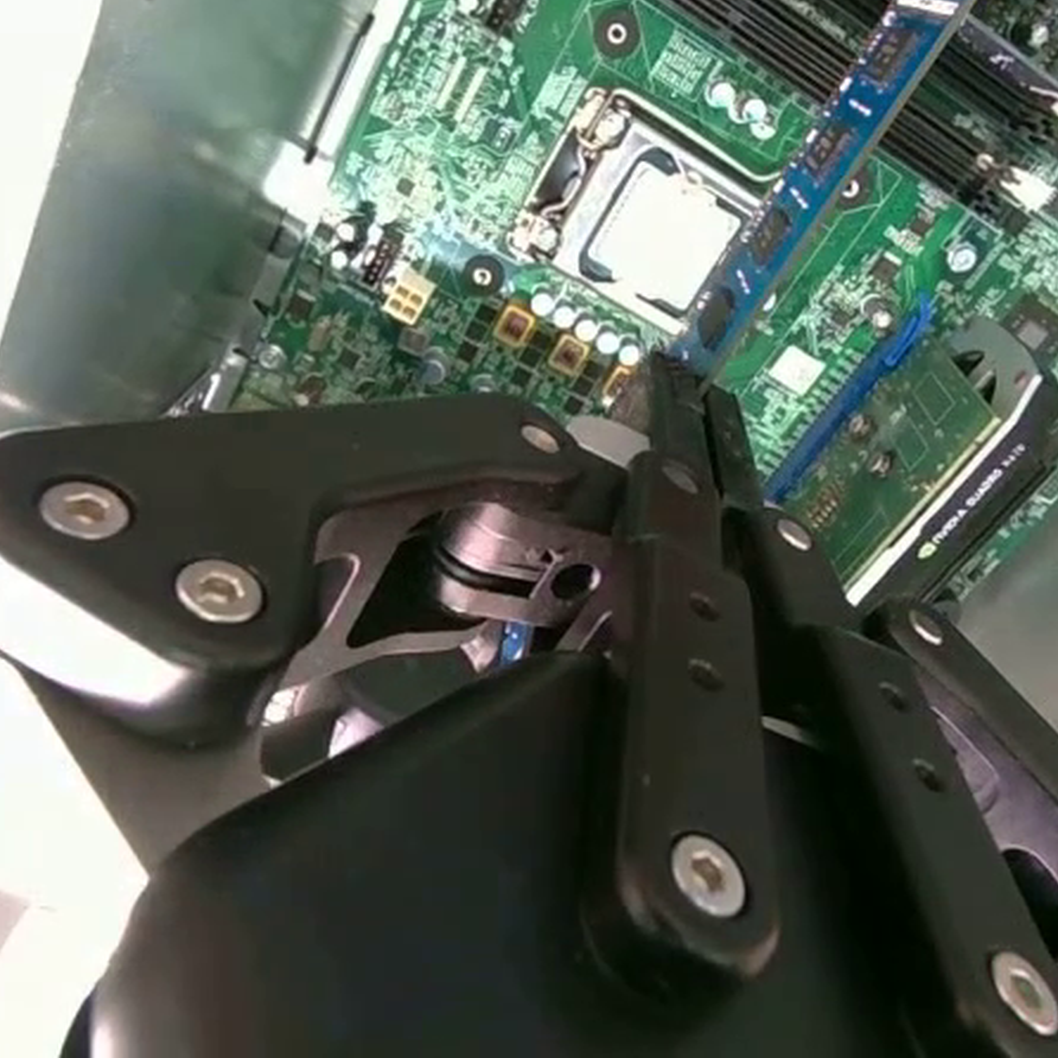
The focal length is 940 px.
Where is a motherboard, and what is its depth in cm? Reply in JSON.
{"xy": [594, 96], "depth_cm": 24.5}
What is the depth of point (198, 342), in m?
0.257
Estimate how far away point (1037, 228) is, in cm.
26.1
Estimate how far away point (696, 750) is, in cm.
7.6
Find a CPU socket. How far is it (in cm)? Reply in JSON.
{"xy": [636, 214], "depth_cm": 25.8}
